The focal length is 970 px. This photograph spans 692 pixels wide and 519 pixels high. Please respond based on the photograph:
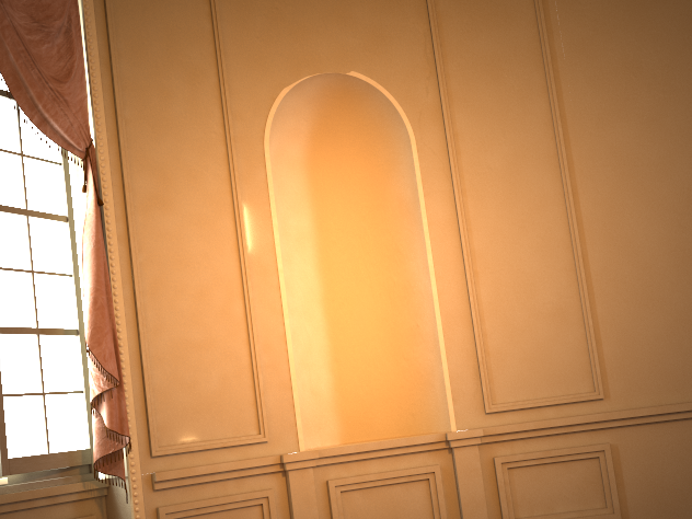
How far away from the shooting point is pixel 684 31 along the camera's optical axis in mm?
5914

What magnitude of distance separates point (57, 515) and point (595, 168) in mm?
3681

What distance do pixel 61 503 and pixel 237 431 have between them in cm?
100

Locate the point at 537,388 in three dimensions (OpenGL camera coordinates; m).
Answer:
(1.14, -0.77, -5.81)

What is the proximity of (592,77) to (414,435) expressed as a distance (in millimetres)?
2465

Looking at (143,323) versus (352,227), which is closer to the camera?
(143,323)

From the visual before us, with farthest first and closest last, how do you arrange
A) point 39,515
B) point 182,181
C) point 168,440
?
point 182,181
point 168,440
point 39,515

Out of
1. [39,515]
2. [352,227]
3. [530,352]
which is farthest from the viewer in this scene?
[352,227]

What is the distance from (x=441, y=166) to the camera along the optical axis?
19.8 feet

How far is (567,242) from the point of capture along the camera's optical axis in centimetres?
593

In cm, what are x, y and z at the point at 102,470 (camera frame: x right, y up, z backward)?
(-126, -109, -495)

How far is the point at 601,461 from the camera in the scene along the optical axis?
5.70 meters

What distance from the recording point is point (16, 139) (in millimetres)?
5073

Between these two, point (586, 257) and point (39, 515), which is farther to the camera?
point (586, 257)

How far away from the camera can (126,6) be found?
5.52m

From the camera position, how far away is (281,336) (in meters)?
5.58

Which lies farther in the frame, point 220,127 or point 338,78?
point 338,78

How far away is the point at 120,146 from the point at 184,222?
0.54 metres

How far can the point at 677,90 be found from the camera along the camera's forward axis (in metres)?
5.89

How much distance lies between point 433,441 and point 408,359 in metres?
0.62

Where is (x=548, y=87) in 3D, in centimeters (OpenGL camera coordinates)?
(125, 106, -607)

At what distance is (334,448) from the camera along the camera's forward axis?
18.1 feet

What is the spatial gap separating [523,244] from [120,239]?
2.41 meters
